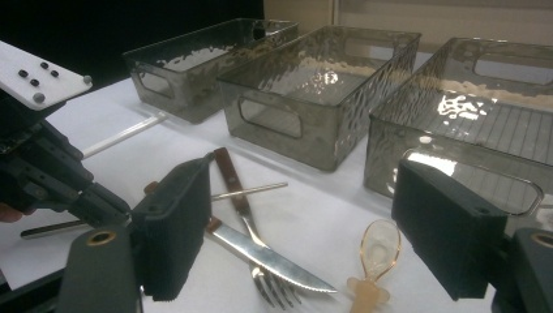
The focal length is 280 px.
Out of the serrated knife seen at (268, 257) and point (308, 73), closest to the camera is the serrated knife seen at (268, 257).
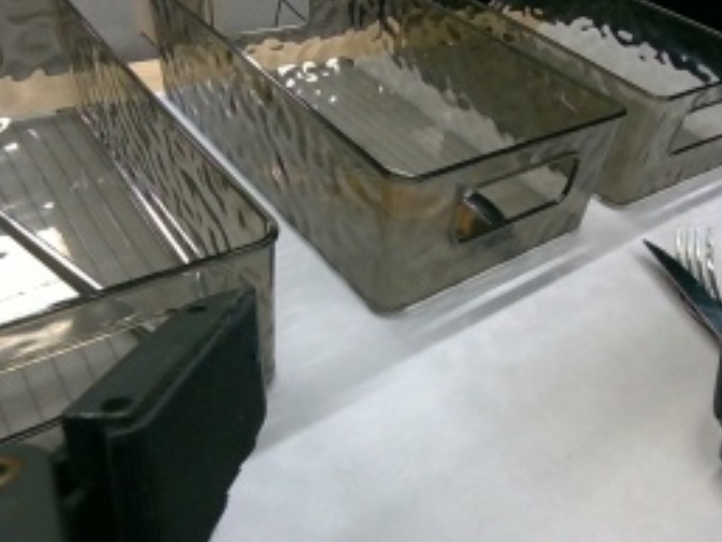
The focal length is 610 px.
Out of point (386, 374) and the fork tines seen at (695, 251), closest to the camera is point (386, 374).
